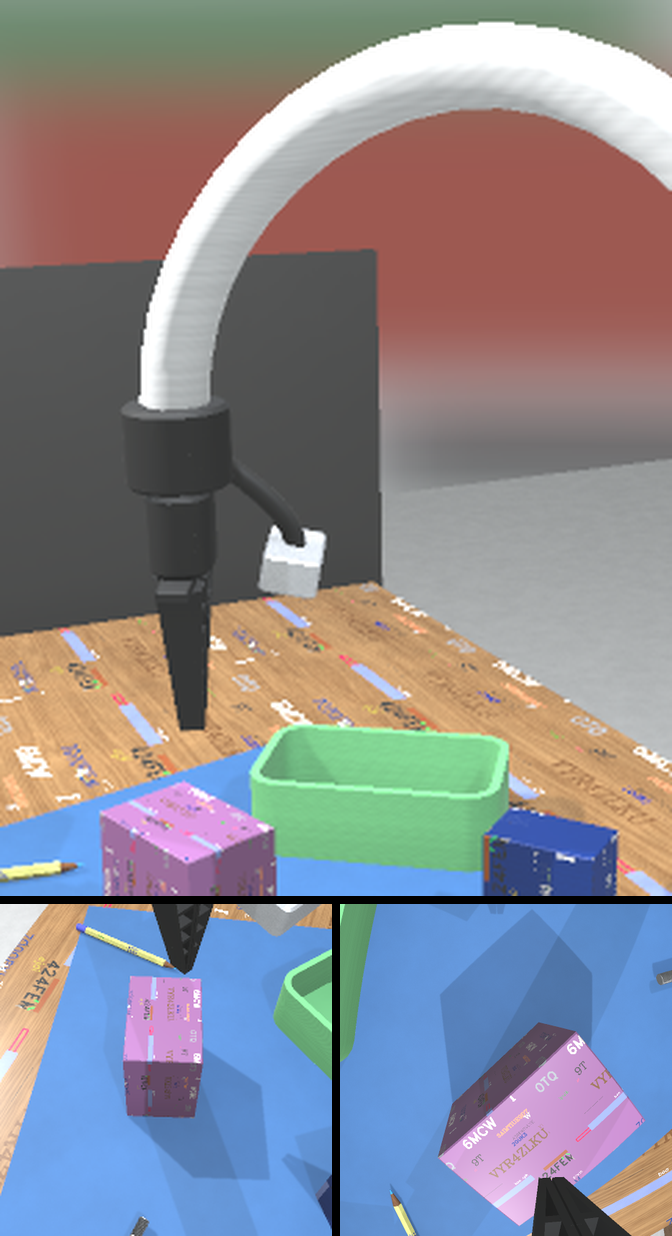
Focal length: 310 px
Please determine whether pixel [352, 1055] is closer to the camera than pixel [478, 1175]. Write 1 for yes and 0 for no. 0
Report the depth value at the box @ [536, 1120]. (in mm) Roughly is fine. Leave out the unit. 153
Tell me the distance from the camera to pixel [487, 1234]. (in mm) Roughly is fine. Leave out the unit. 277
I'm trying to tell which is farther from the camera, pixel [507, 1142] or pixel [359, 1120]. pixel [359, 1120]
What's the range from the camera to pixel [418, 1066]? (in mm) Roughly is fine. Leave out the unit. 238
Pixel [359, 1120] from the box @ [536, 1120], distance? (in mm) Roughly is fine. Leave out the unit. 169
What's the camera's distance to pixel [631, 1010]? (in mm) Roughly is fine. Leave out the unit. 244
